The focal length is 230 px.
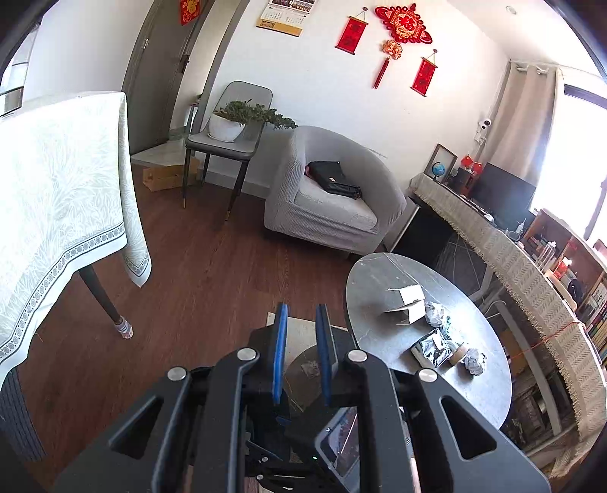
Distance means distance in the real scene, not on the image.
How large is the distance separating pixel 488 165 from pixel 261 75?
1911 mm

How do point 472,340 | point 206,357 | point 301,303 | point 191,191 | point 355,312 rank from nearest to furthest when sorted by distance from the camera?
point 355,312
point 472,340
point 206,357
point 301,303
point 191,191

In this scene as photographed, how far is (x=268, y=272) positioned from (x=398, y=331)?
0.860 meters

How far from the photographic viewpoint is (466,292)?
4.647ft

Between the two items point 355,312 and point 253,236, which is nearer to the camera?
point 355,312

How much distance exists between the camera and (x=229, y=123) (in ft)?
3.714

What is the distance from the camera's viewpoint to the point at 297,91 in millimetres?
1342

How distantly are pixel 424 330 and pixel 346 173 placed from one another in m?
1.330

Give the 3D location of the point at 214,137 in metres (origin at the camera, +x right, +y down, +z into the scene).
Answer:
(-0.522, -0.680, 1.205)

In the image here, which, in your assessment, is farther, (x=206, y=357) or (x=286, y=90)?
(x=286, y=90)

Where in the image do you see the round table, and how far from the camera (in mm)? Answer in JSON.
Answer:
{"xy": [379, 273], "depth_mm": 463}

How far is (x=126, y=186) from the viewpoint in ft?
1.104

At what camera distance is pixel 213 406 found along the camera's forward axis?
0.181 feet

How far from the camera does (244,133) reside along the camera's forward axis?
1382 millimetres

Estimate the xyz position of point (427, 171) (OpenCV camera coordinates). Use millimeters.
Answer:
(1042, -665, 1652)

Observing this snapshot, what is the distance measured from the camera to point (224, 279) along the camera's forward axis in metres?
0.995

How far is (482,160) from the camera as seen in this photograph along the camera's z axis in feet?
4.795

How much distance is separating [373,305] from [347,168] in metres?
1.322
